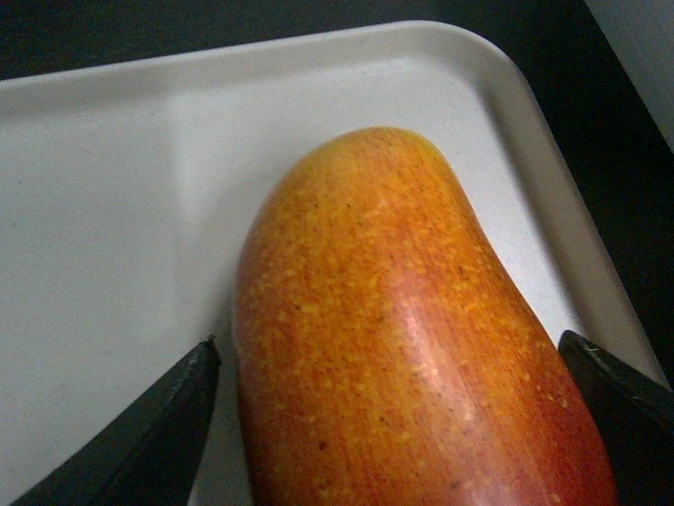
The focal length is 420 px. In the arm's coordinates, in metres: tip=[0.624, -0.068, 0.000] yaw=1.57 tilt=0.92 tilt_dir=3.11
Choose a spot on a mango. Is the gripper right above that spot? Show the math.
Mango: pixel (412, 348)
Spot straight below the gripper: (384, 357)
Gap right in the image ≈ 0.000 m
Gap up in the image ≈ -0.005 m (as if seen from straight overhead; perspective puts the point's pixel above the landing spot)
Image right, in the arm's axes = (cos(yaw), sin(yaw)) = (cos(1.57), sin(1.57)) = (0.001, 1.000)
Image up, in the arm's axes = (-sin(yaw), cos(yaw)) = (-1.000, 0.001)
Move = gap right × image right + gap up × image up = 0.000 × (0.001, 1.000) + (-0.005) × (-1.000, 0.001) = (0.005, 0.000) m
Target = tip + move = (0.624, -0.068) + (0.005, 0.000) = (0.629, -0.068) m
Length of the move = √(0.005² + 0.000²) = 0.005 m
Lined up (within 0.02 m)? 0.005 < 0.02, so yes
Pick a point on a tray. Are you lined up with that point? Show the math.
Tray: pixel (105, 211)
Spot straight below the gripper: (384, 357)
Gap right in the image ≈ -0.079 m
Gap up in the image ≈ 0.046 m
Image right, in the arm's axes = (cos(yaw), sin(yaw)) = (cos(1.57), sin(1.57)) = (0.001, 1.000)
Image up, in the arm's axes = (-sin(yaw), cos(yaw)) = (-1.000, 0.001)
Move = gap right × image right + gap up × image up = -0.079 × (0.001, 1.000) + 0.046 × (-1.000, 0.001) = (-0.046, -0.079) m
Target = tip + move = (0.624, -0.068) + (-0.046, -0.079) = (0.578, -0.147) m
Length of the move = √((-0.046)² + (-0.079)²) = 0.091 m
Lined up (within 0.02 m)? 0.091 ≥ 0.02, so no
